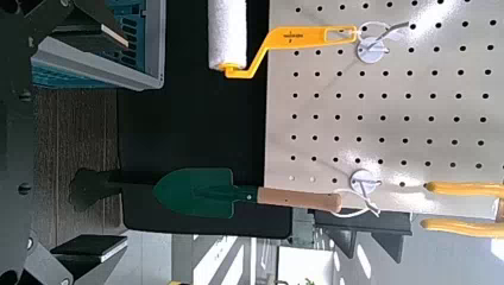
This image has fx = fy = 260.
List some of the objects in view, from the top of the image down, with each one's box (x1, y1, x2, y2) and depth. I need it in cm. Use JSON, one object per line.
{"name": "white pegboard", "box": [265, 0, 504, 218], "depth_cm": 32.0}
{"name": "blue plastic crate", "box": [32, 0, 145, 89], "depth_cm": 28.4}
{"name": "yellow paint roller", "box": [208, 0, 357, 78], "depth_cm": 26.2}
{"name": "metal pegboard hook", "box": [357, 21, 409, 63], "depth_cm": 32.8}
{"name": "yellow-handled tool", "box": [219, 26, 357, 78], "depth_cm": 27.4}
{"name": "green garden trowel", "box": [153, 169, 341, 218], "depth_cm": 28.9}
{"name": "metal pegboard hook", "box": [333, 170, 382, 218], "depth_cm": 33.9}
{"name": "yellow-handled tool", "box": [421, 182, 504, 238], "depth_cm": 23.6}

